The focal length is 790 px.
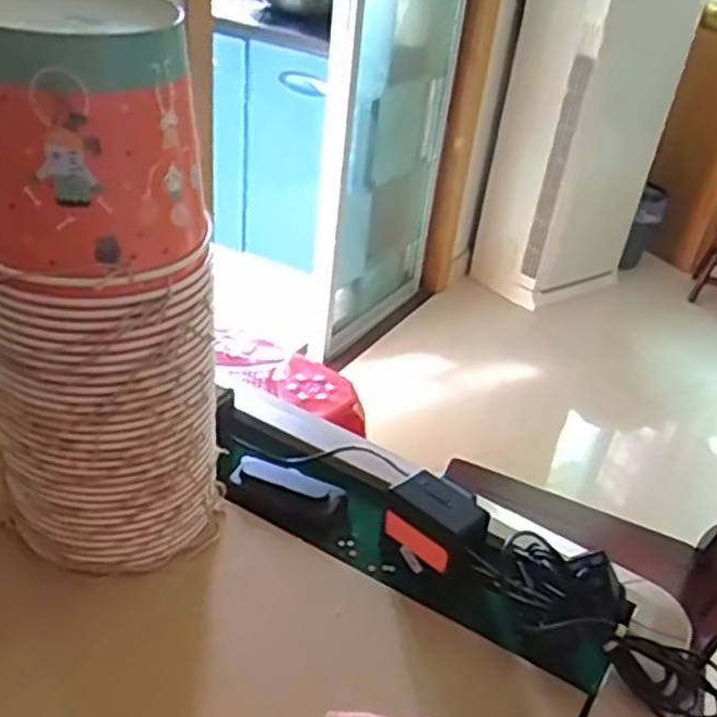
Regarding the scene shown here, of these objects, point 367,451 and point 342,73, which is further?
point 342,73

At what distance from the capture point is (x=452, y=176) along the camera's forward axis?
2.734 metres

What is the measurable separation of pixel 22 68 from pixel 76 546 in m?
0.332

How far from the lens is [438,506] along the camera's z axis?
620 millimetres

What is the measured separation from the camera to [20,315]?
0.501m

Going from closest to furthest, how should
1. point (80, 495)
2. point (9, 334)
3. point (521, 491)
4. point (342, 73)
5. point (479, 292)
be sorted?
point (9, 334) → point (80, 495) → point (521, 491) → point (342, 73) → point (479, 292)

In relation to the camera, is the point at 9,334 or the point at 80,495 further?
the point at 80,495

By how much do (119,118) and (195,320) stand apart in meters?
0.137

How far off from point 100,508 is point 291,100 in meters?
2.033

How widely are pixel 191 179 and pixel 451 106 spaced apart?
2260 millimetres

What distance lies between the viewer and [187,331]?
531mm

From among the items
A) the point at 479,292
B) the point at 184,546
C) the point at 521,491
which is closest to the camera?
the point at 184,546

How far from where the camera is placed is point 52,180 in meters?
0.456

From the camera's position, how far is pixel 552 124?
246.9 cm

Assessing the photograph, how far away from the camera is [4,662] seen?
77.0 cm

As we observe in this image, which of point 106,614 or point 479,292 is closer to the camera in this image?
point 106,614

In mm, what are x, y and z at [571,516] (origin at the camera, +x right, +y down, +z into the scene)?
(335, 252, 1231)

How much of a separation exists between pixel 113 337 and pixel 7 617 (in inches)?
17.54

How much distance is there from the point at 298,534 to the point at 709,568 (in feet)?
2.366

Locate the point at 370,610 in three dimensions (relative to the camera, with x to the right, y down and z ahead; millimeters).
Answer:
(9, 195, 595)

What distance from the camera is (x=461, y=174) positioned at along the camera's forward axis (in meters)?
2.745

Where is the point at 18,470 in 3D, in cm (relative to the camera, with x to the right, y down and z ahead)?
(-24.9, 8.3, 57.1)

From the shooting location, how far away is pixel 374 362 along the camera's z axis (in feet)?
8.078
